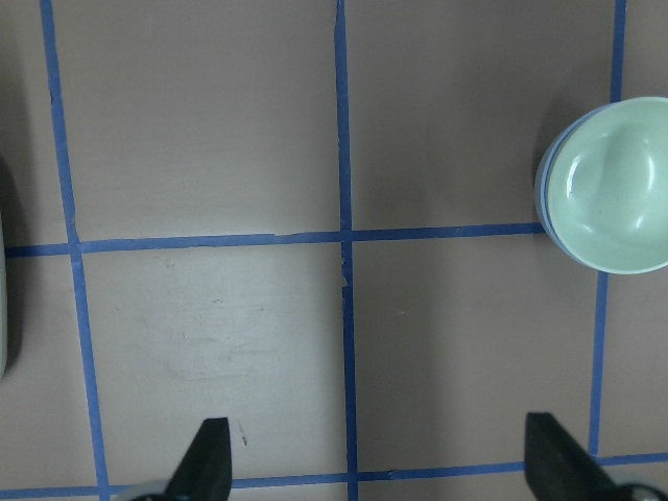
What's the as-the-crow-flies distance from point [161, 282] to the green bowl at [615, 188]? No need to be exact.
about 0.41 meters
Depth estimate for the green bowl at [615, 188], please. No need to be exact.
about 0.43 meters
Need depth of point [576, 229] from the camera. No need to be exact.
about 0.43 meters
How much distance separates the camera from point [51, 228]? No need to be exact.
about 0.42 meters
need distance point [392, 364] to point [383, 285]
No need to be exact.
about 0.08 meters
